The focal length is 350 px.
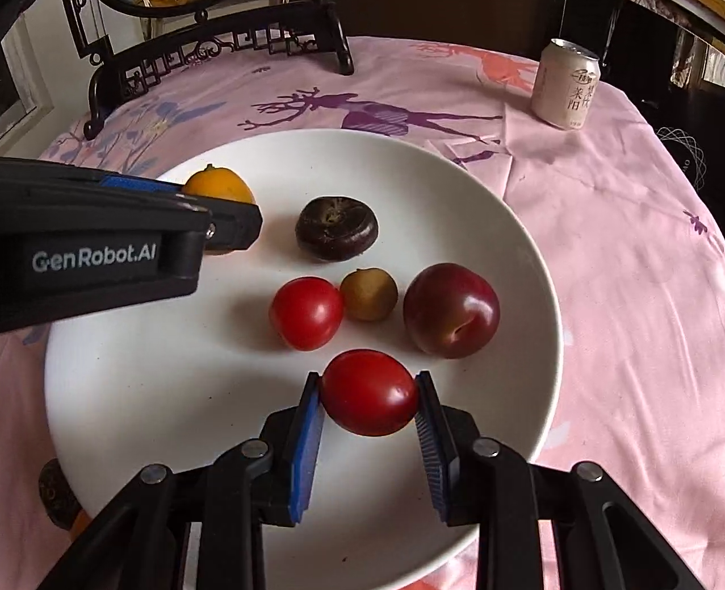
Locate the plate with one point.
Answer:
(496, 196)

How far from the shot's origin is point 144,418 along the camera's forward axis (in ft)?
0.450

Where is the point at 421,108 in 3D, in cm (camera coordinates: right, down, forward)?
(5.5, -17.6, 29.4)

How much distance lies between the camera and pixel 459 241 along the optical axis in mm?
178

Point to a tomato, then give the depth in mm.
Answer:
(368, 393), 102 mm

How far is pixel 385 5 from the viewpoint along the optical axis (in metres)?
0.776

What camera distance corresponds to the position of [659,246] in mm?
188

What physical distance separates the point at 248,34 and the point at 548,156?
0.405 metres

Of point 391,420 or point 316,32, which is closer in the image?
point 391,420

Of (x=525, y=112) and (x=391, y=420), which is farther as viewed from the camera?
(x=525, y=112)

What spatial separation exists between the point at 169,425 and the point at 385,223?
0.156 metres

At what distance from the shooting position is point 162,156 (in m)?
0.269

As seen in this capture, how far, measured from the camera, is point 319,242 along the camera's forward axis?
168 mm

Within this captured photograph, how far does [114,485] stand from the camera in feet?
0.352

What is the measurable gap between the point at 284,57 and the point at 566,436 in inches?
21.27

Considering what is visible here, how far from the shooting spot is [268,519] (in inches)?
2.54

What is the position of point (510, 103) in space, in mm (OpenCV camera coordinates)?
(157, -206, 311)

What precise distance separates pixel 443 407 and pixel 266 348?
0.305 feet
